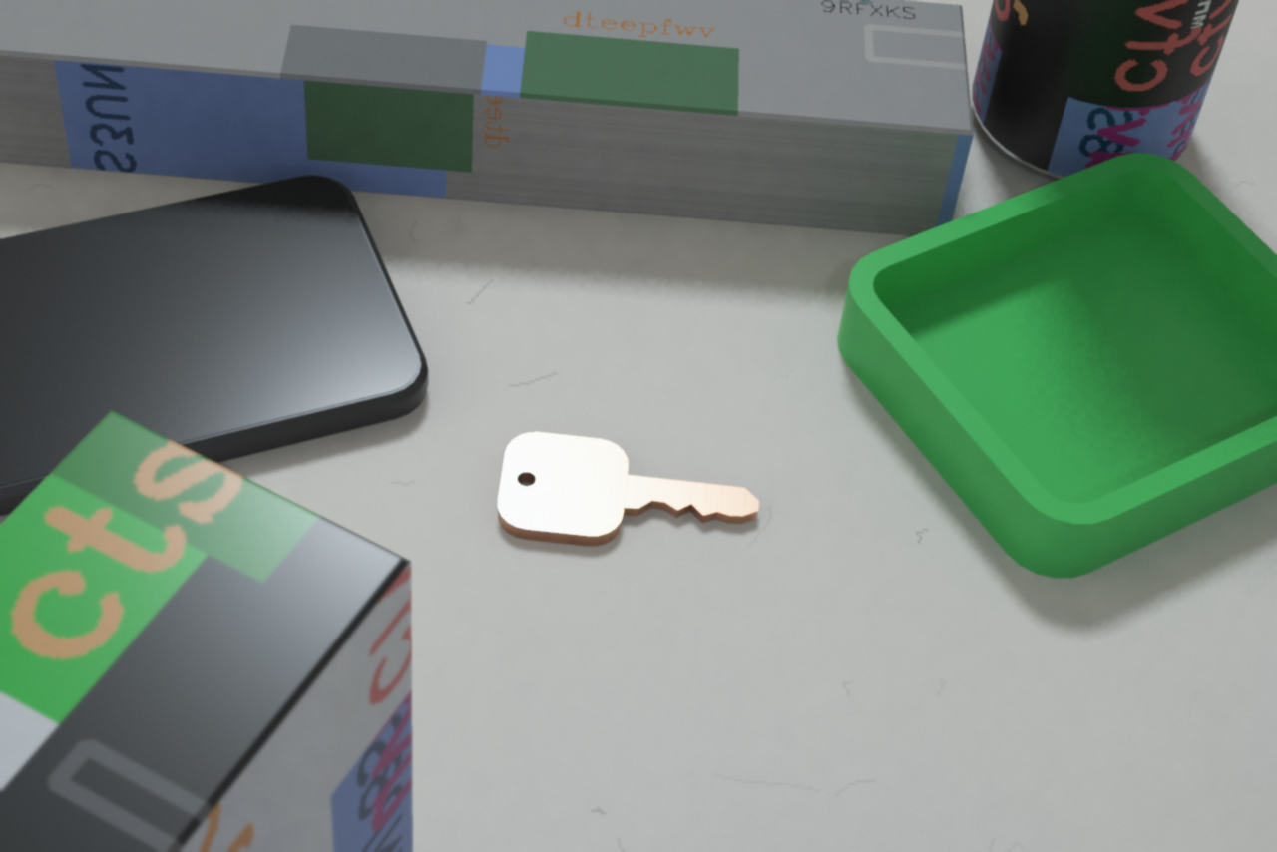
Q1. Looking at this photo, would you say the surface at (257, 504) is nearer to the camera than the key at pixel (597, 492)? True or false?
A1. True

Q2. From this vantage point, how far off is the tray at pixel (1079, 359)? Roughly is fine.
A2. Approximately 48cm

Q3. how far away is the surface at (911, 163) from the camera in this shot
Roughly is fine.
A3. Approximately 49cm

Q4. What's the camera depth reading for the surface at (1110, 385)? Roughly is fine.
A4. Approximately 48cm

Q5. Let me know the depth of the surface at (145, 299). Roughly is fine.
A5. Approximately 46cm

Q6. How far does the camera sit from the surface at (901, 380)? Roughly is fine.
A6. Approximately 46cm

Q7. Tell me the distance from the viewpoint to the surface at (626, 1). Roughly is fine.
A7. Approximately 50cm

